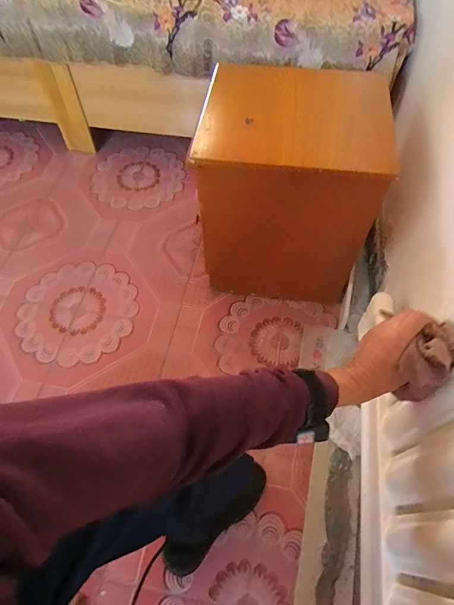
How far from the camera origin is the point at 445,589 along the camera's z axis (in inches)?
16.69

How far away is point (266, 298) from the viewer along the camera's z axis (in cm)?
117.9

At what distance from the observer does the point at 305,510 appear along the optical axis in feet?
2.86

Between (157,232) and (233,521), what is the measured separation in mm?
938

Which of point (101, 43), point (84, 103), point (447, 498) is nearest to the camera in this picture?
point (447, 498)

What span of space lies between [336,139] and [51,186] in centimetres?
113.4

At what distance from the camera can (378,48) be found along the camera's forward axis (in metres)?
1.04

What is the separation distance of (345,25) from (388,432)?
103.8 cm

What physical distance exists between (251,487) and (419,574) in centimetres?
39.5

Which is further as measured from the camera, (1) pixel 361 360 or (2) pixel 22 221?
(2) pixel 22 221

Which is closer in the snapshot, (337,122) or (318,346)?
(337,122)

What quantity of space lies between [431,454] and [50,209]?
1.45 meters

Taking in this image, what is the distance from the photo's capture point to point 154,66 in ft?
3.79

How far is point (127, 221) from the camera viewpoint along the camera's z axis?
1392mm

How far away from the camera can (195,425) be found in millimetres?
366

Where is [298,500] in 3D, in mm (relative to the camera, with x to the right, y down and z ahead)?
(164, 454, 862)

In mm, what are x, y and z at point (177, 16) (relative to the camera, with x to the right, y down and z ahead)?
(-140, -807, 1063)

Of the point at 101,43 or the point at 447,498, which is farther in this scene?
the point at 101,43

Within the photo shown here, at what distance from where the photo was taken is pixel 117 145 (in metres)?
1.51

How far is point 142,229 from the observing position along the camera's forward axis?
1373mm

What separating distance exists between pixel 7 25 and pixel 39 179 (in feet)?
1.59

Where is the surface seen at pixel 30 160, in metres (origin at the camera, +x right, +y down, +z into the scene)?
(-0.790, -0.570, 1.513)

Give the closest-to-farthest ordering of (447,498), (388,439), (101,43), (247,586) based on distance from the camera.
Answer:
(447,498) < (388,439) < (247,586) < (101,43)
